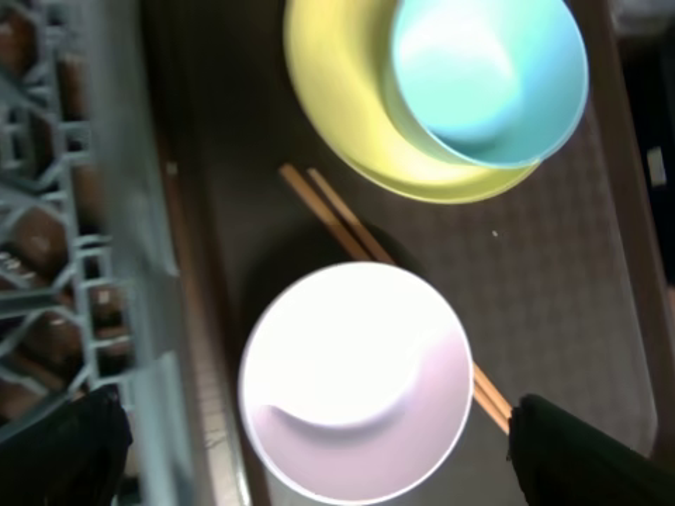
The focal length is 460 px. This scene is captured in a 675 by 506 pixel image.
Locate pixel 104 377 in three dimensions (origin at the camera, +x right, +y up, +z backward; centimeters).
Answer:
(-11.7, -6.2, -22.3)

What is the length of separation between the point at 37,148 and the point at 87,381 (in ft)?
0.40

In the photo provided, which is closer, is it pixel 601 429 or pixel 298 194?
pixel 298 194

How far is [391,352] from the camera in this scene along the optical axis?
27.8 cm

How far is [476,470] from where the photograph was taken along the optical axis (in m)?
0.29

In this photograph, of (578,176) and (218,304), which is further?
(578,176)

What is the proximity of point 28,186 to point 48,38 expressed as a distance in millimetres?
77

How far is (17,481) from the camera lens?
0.06 meters

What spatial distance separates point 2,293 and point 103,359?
0.06 meters

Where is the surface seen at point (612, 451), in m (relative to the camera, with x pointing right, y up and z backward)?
(0.041, -0.030, -0.070)

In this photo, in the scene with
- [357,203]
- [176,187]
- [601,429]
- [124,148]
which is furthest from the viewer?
[601,429]

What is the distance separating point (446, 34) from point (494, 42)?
0.108 ft

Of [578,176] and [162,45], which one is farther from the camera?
[578,176]

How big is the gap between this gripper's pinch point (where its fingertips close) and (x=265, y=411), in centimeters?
16.1

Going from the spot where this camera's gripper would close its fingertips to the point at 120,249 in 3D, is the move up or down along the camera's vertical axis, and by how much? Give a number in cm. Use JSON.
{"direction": "up", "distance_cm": 3.6}

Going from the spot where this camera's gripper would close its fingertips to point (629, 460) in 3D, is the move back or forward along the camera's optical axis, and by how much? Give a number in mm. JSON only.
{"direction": "back", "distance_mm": 28}

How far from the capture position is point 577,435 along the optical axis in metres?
0.07

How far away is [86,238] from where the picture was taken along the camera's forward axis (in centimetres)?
22.8

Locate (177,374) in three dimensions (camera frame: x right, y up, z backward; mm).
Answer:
(-83, -63, -233)

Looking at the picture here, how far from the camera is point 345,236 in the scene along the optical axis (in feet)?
0.90

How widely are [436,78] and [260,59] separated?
0.365ft

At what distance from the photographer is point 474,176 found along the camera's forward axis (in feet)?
0.95

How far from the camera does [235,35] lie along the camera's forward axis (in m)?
0.27

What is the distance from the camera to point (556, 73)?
27.9 centimetres

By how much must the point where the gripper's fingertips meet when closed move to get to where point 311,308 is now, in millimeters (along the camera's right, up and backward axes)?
(-10, 2, -165)

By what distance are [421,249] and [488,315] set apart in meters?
0.06

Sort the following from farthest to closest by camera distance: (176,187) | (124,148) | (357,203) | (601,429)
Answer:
(601,429) → (357,203) → (176,187) → (124,148)
